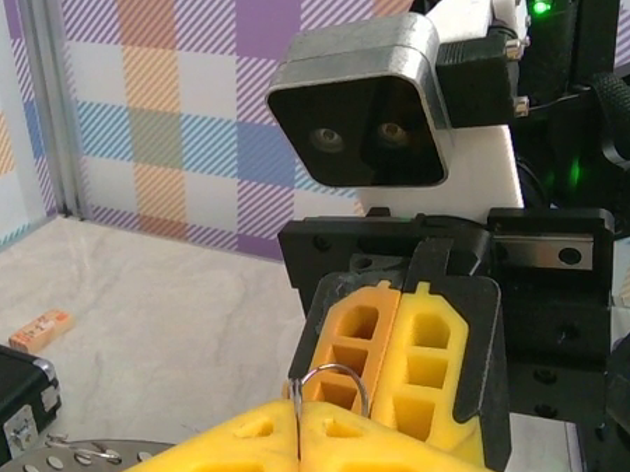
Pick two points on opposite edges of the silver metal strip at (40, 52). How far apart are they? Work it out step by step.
Real size: about 5.0 cm
Edge pixels: (28, 55), (64, 49)
Size in pixels = sqrt((64 - 28)^2 + (55 - 49)^2) = 36 px
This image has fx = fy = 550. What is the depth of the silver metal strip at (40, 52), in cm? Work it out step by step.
Distance from the camera = focal length * real size / size in pixels = 550 * 5.0 / 36 = 76.4 cm
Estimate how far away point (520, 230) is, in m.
0.162
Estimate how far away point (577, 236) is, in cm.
15.4
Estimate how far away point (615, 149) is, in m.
0.222
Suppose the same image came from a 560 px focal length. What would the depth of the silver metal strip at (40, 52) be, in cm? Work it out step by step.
Distance from the camera = focal length * real size / size in pixels = 560 * 5.0 / 36 = 77.8 cm
